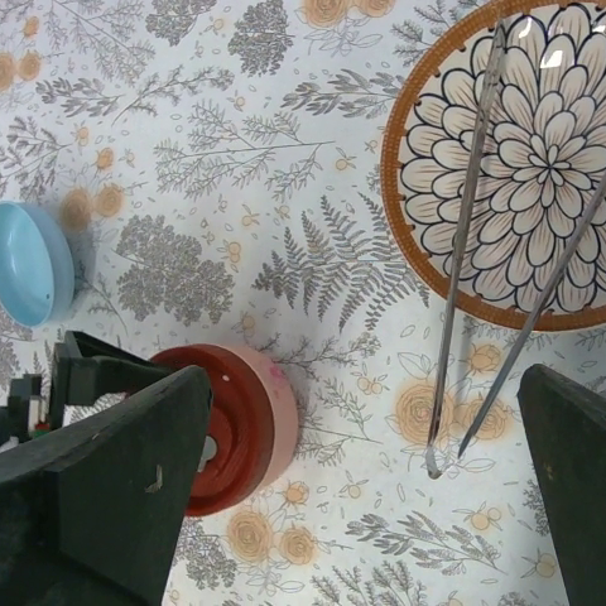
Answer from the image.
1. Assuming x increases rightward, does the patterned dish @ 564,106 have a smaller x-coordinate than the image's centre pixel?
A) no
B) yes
A
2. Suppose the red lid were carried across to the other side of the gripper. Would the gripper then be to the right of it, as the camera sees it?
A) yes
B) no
B
